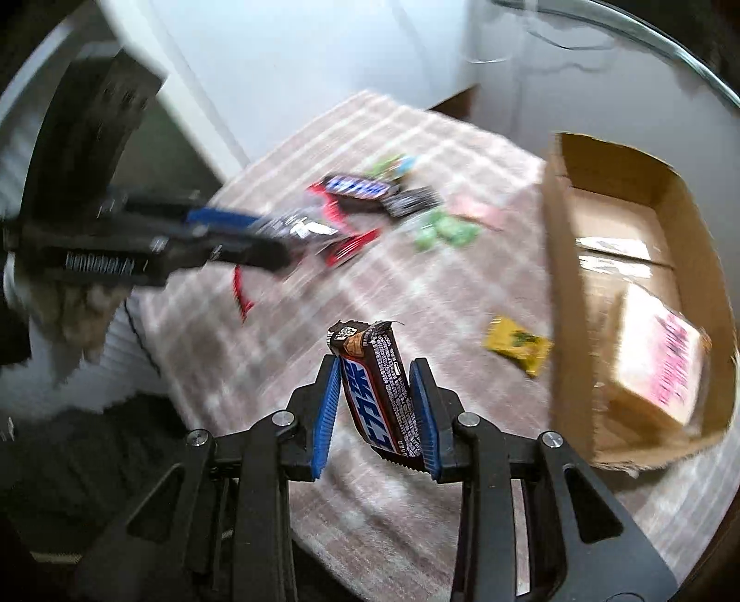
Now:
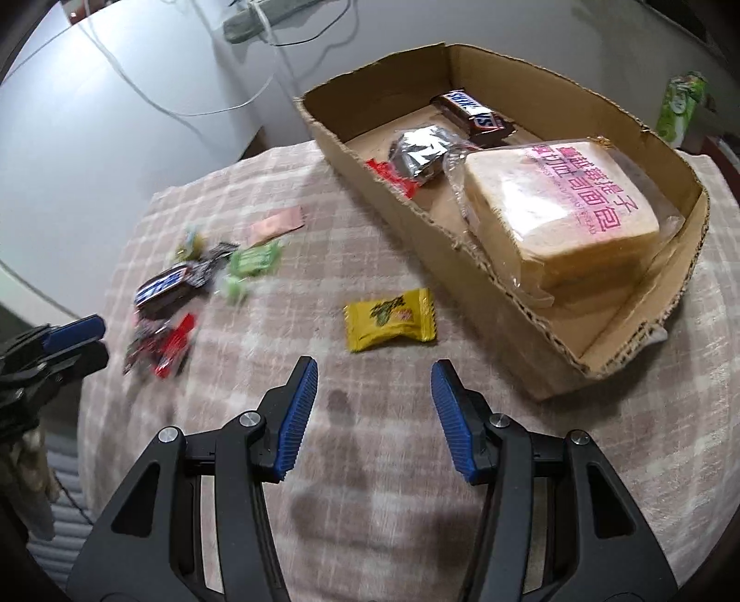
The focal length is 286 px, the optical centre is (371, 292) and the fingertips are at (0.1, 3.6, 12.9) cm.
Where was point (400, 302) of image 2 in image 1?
[533, 340]
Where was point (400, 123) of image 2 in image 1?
[605, 201]
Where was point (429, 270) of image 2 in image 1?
[561, 333]
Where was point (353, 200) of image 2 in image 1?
[543, 240]
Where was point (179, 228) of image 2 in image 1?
[384, 143]
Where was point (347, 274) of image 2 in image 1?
[511, 293]
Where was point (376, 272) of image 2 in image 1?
[529, 307]
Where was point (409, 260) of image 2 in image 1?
[553, 314]
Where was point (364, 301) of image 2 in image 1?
[511, 320]
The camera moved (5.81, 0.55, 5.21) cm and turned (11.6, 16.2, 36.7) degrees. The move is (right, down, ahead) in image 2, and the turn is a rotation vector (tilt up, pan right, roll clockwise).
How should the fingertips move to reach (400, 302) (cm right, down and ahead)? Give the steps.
Match in image 1: (533, 340)
Lens distortion: too large to triangulate
Estimated depth ≈ 14.5 cm
Right of the camera = (x - centre x) · depth / focal length = (400 - 371) · 14.5 / 286 = 1.5 cm
Down from the camera = (y - centre y) · depth / focal length = (302 - 292) · 14.5 / 286 = 0.5 cm
From the fingertips = (right, down, depth) - fingertips = (1.5, 0.5, 14.5) - (0.1, 3.6, 12.9) = (1.4, -3.1, 1.6) cm
Between the fingers? no
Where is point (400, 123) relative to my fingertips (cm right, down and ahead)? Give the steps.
Match in image 1: (605, 201)
Lens distortion: too large to triangulate
Estimated depth ≈ 22.5 cm
Right of the camera ≈ 2.6 cm
Down from the camera ≈ -15.3 cm
From the fingertips = (right, down, depth) - fingertips = (2.6, -15.3, 22.5) - (0.1, 3.6, 12.9) = (2.5, -18.9, 9.6) cm
Between the fingers? no
